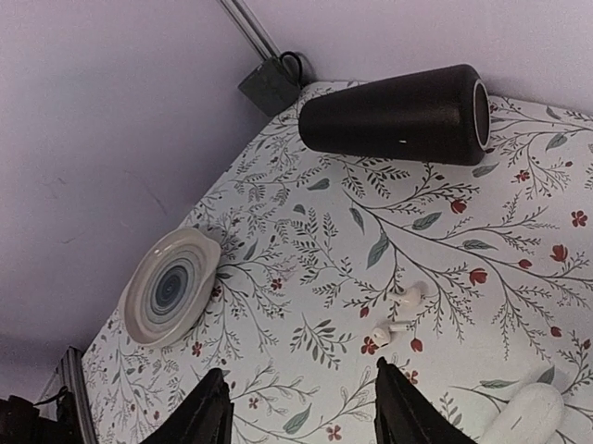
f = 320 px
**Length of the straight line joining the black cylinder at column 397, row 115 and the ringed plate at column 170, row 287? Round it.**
36 cm.

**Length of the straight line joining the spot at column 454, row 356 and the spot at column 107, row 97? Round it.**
58 cm.

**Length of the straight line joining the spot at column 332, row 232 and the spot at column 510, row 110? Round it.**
26 cm.

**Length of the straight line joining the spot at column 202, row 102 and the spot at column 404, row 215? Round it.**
43 cm.

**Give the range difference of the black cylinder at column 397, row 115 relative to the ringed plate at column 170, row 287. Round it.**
-14 cm.

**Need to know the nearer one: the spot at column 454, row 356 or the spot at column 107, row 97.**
The spot at column 454, row 356.

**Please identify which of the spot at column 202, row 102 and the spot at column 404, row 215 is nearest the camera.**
The spot at column 404, row 215.

